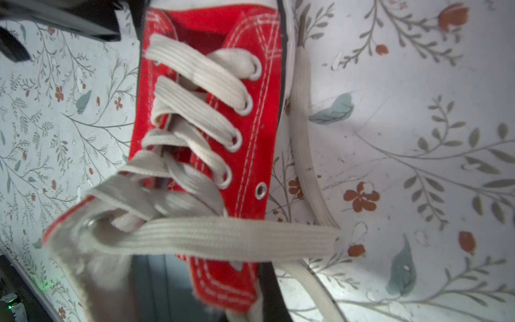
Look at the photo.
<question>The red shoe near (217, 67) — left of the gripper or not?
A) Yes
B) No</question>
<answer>A</answer>
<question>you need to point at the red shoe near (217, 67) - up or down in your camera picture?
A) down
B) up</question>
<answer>B</answer>
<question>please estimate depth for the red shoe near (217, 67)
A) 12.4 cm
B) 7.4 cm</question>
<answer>B</answer>
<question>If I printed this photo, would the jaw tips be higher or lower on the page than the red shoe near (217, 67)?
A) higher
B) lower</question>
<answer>B</answer>
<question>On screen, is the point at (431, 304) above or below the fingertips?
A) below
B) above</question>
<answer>A</answer>
